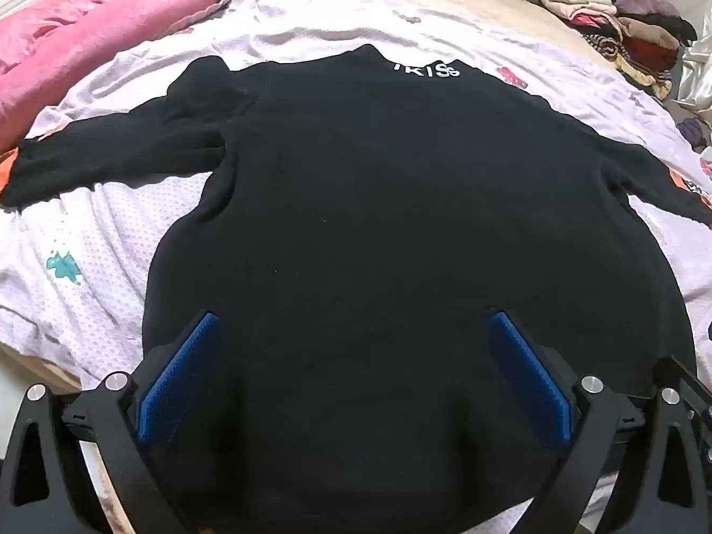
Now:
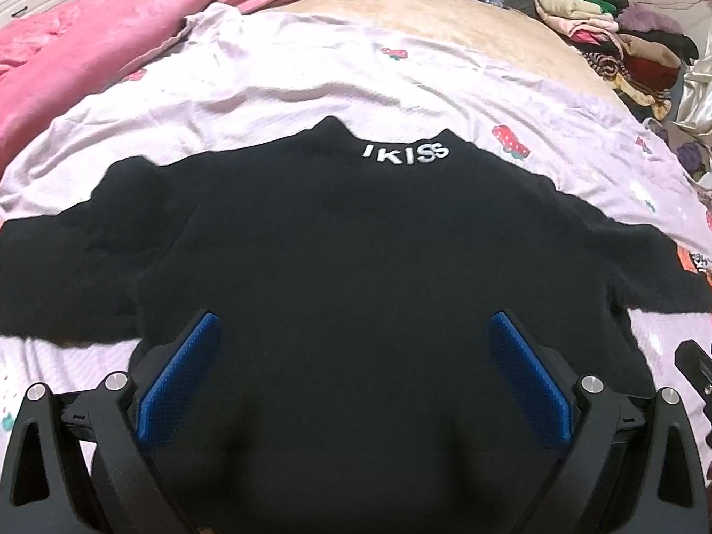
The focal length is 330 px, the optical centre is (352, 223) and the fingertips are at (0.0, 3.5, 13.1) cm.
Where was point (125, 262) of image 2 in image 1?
[206, 119]
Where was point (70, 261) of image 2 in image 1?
[146, 132]
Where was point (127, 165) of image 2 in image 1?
[207, 61]
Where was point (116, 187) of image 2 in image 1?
[198, 75]
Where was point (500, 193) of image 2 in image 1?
[503, 100]
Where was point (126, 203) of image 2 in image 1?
[209, 83]
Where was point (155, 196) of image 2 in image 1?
[232, 82]
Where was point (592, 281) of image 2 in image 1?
[588, 167]
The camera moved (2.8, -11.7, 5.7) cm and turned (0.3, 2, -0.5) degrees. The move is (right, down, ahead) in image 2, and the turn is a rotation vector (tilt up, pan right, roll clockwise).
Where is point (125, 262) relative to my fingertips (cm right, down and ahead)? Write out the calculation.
Same point in image 1: (206, 119)
Lens distortion: too large to triangulate
Estimated depth ≈ 19.3 cm
Right of the camera ≈ -16.1 cm
Down from the camera ≈ 2.8 cm
From the fingertips = (right, down, depth) − fingertips = (-16.1, 2.8, 19.3) − (0.0, 3.5, 13.1) = (-16.1, -0.7, 6.2) cm
Would closing now pinch that exact spot? no
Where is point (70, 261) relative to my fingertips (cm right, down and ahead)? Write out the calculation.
Same point in image 1: (146, 132)
Lens distortion: too large to triangulate
Estimated depth ≈ 19.2 cm
Right of the camera ≈ -22.8 cm
Down from the camera ≈ 3.0 cm
From the fingertips = (right, down, depth) − fingertips = (-22.8, 3.0, 19.2) − (0.0, 3.5, 13.1) = (-22.8, -0.5, 6.1) cm
Would closing now pinch that exact spot? no
